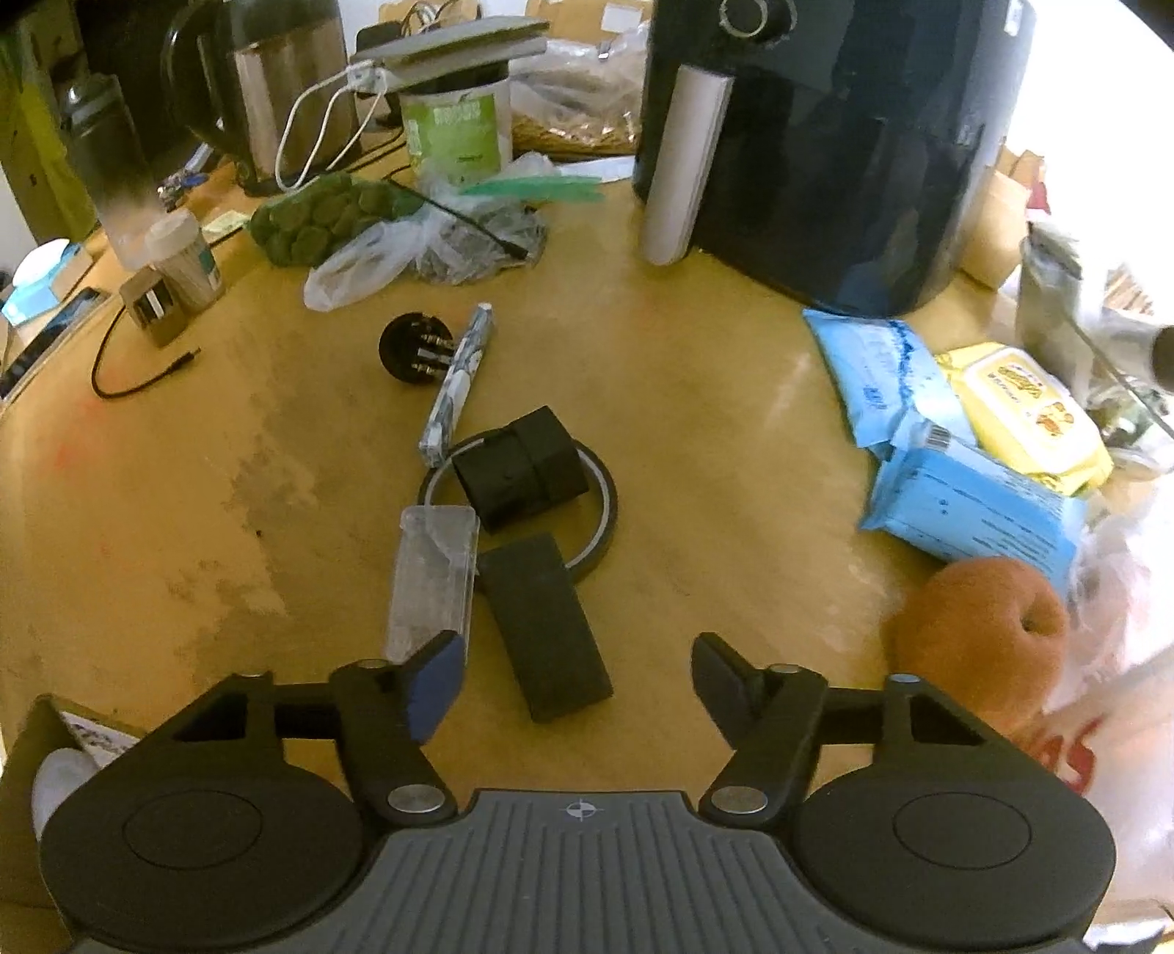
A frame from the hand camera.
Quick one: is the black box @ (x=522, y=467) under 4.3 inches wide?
Yes
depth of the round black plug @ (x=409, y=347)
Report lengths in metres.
Seen from the camera, the round black plug @ (x=409, y=347) lies at a depth of 0.28 metres.
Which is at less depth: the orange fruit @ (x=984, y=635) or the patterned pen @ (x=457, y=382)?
Of the orange fruit @ (x=984, y=635) and the patterned pen @ (x=457, y=382), nearest the camera position is the orange fruit.
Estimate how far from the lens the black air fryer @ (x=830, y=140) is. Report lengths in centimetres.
Along the camera's viewing axis, the black air fryer @ (x=830, y=140) is 24 centimetres out.
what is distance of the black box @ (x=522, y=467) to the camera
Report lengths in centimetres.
The camera is separated from the black box @ (x=522, y=467) by 22 centimetres.
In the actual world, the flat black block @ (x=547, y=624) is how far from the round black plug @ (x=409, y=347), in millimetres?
The distance of the flat black block @ (x=547, y=624) from the round black plug @ (x=409, y=347) is about 172 millimetres.
